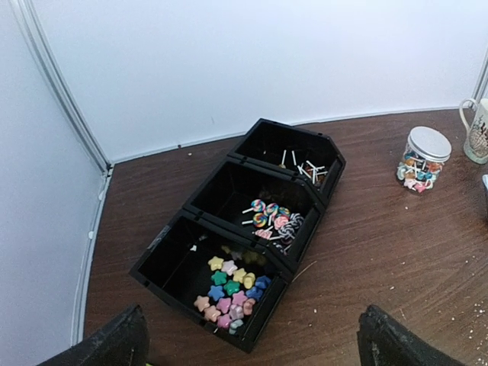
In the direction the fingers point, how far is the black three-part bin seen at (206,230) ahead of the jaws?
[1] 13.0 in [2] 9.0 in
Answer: [2]
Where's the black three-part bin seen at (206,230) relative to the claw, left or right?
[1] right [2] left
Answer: [2]
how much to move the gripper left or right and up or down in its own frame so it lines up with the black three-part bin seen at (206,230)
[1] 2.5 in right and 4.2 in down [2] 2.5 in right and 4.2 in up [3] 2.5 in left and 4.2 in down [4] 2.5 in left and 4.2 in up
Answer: [3]
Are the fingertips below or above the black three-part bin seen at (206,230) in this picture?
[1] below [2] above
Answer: [1]
